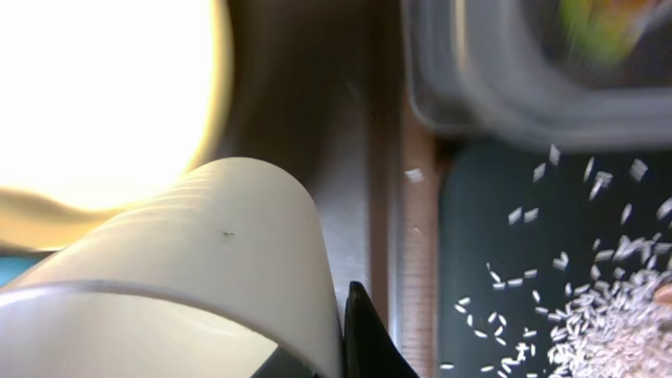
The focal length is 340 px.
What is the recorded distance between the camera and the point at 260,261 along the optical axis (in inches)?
2.92

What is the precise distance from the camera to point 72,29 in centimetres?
15.4

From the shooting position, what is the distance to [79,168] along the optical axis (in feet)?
0.551

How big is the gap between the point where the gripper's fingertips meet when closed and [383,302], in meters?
0.089

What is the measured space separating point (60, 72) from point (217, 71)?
3.04 inches

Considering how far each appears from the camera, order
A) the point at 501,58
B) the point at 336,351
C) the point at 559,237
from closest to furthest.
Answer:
the point at 336,351
the point at 501,58
the point at 559,237

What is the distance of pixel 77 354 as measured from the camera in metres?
0.085

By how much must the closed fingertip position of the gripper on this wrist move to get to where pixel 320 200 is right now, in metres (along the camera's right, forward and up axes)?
(-0.006, 0.072, 0.029)

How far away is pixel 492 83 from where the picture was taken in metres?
0.145

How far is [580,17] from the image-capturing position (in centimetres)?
13.3

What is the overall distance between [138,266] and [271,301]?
0.99 inches

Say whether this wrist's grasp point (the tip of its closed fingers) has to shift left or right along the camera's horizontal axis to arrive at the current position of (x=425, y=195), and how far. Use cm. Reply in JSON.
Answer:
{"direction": "right", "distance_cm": 4.5}

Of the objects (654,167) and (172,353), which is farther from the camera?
(654,167)

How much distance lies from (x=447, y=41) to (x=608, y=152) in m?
0.090

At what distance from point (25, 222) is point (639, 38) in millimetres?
282

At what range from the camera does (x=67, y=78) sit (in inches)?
6.24

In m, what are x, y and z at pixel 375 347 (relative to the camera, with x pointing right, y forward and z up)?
(0.008, 0.064, -0.030)

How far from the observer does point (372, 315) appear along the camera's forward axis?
0.076 metres

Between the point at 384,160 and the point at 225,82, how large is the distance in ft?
0.269

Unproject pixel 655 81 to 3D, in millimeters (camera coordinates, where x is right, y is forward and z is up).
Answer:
(128, 134, 42)

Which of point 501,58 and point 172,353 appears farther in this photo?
point 501,58

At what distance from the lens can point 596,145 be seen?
153 mm

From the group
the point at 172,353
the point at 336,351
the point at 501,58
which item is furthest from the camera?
the point at 501,58

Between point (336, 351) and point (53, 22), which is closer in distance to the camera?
point (336, 351)

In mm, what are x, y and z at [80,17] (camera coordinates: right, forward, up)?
(-114, 152, 77)

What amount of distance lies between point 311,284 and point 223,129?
0.107 m

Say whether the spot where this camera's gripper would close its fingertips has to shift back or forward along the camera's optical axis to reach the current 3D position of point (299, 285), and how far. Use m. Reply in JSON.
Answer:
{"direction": "back", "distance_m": 0.019}
